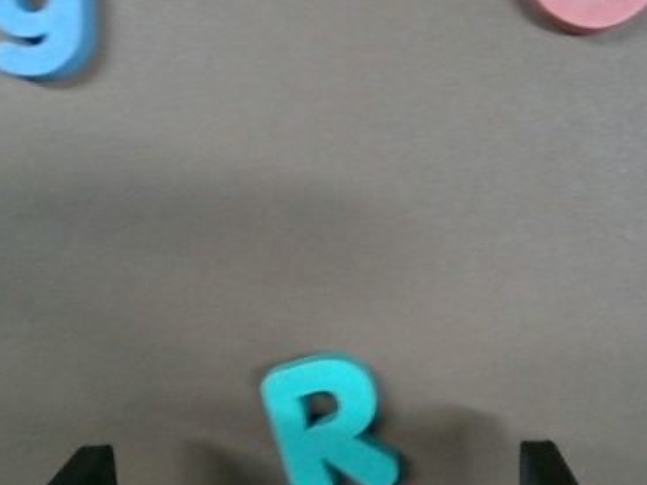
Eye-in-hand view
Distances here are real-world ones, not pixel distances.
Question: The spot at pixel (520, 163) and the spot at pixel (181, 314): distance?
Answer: Straight line: 0.094 meters.

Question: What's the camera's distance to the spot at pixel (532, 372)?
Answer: 0.169 meters, roughly.

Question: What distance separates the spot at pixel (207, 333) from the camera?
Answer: Roughly 0.179 meters.

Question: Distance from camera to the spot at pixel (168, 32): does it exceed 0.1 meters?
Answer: Yes.

